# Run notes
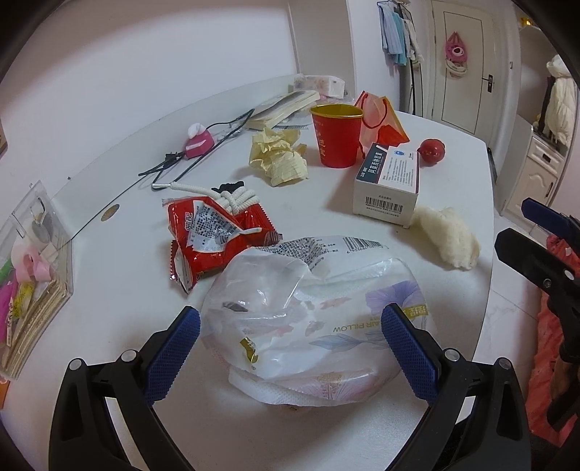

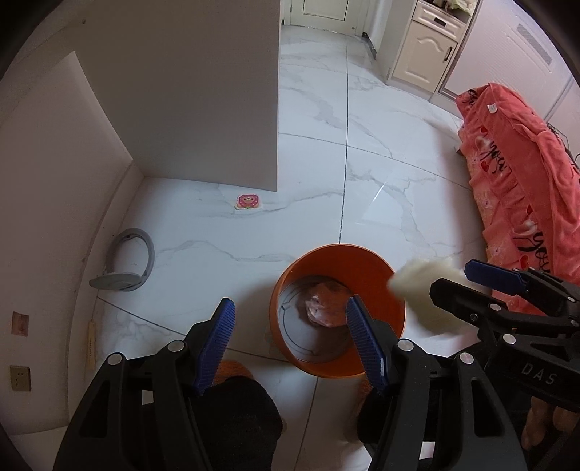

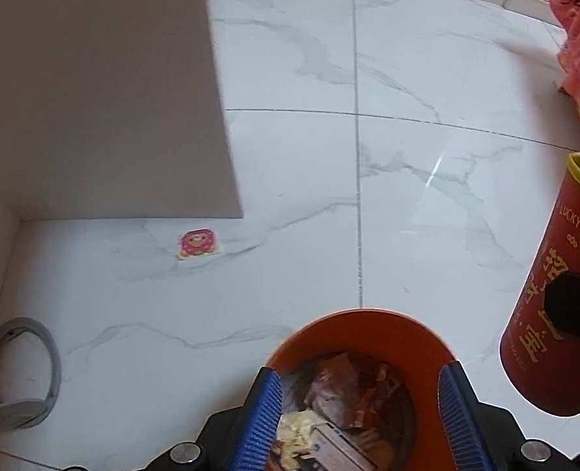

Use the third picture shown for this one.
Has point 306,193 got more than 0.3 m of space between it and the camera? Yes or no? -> yes
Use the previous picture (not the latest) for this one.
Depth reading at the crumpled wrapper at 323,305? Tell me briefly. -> I'd estimate 0.526 m.
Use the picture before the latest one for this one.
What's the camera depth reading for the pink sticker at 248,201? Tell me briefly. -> Around 0.701 m.
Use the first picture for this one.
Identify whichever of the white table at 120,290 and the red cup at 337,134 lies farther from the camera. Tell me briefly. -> I think the red cup.
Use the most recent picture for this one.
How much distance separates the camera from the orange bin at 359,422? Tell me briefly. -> That's 0.521 m.
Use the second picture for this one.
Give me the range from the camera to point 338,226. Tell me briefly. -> Depth: 0.680 m.
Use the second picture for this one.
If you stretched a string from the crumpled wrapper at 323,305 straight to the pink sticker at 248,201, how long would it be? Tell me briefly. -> About 0.392 m, straight-line.
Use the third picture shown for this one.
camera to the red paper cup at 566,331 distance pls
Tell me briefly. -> Approximately 0.093 m.
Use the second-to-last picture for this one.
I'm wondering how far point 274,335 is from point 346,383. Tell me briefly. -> I get 0.334 m.
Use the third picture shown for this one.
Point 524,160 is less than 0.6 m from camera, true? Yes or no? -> no
